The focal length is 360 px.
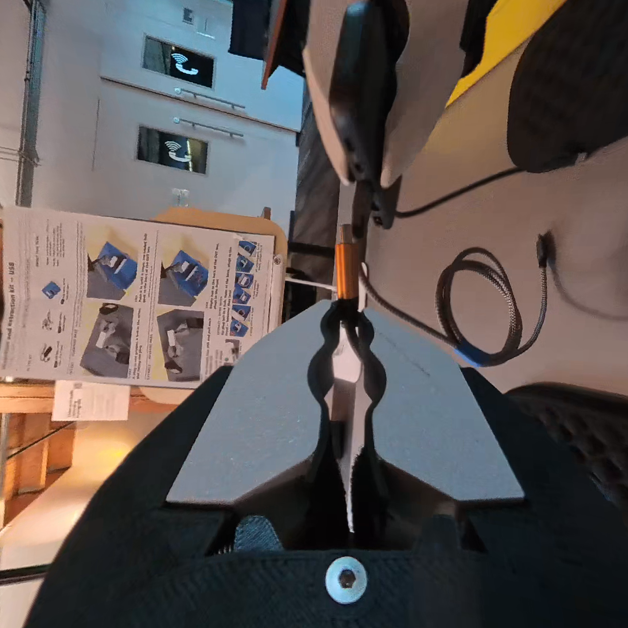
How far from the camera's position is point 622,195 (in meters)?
0.228

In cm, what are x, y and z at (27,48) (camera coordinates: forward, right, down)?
(435.0, -300.4, -280.6)

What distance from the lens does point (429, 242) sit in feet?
1.511

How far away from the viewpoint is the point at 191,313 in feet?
2.121

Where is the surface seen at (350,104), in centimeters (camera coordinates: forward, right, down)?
(12.1, 1.3, -6.8)

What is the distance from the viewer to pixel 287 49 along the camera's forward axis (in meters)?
2.407

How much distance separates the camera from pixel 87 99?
4.580m

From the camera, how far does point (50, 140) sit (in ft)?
14.604

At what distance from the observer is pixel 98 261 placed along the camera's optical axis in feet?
2.136

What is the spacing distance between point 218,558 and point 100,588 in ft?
0.057

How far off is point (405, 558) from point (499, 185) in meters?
0.382

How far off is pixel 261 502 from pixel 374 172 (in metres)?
0.134

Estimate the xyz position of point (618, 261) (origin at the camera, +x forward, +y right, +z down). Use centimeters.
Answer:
(22.5, 20.9, -3.5)

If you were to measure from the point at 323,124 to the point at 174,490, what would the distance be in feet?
0.497

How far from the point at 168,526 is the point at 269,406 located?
0.099ft

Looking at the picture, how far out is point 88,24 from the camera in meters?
4.637

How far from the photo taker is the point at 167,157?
188.21 inches
